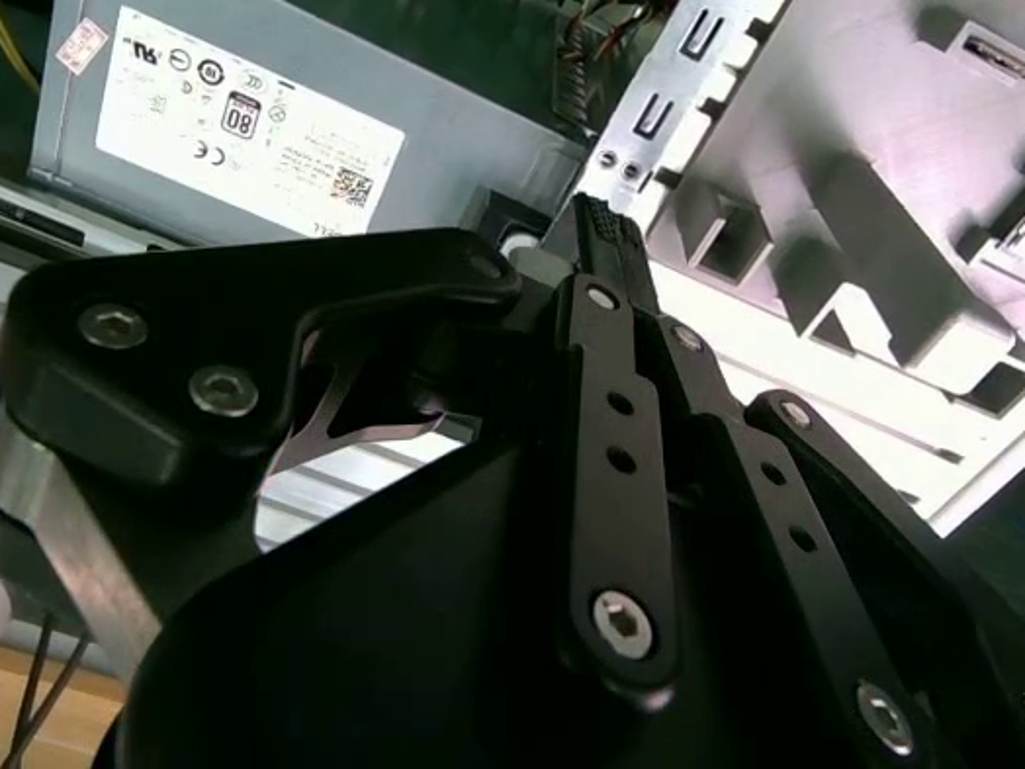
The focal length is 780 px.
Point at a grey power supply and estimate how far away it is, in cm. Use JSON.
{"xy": [274, 69], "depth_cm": 20.2}
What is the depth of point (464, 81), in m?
0.21
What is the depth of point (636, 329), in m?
0.13
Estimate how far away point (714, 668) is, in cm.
7.3
